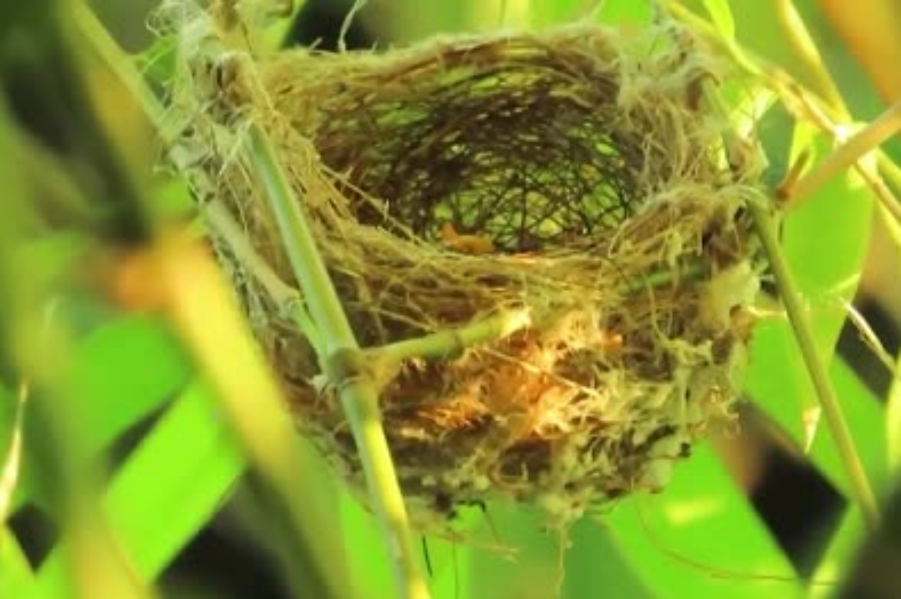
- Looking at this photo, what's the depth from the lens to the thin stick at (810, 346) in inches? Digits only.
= 15.8
